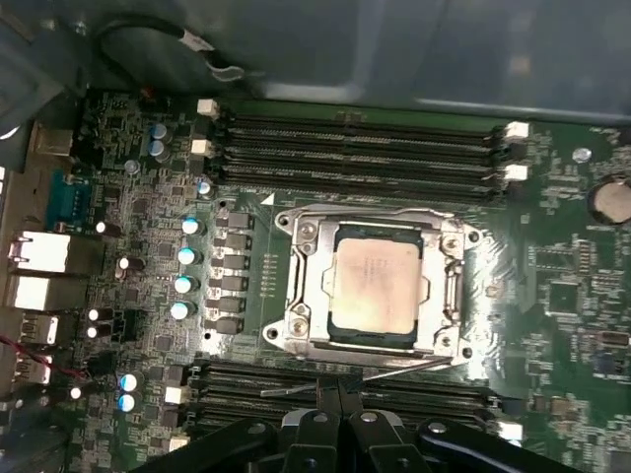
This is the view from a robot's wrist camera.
- What is the depth value of pixel (541, 177) (centimetres)? Return JSON.
- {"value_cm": 19.7}
- Estimate depth: pixel (405, 374). Give it in centimetres. Return JSON.
- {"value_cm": 18.8}
- How far is pixel (249, 141) to pixel (387, 293) (centimetres)? Return JSON.
- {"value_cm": 10.4}
- Tell me how far it is between pixel (228, 373) and pixel (247, 297). Give it in centimetres. Return JSON.
- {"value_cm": 3.8}
- How far off is pixel (247, 297) from whoever took this picture (centimetres)? Return JSON.
- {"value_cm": 19.6}
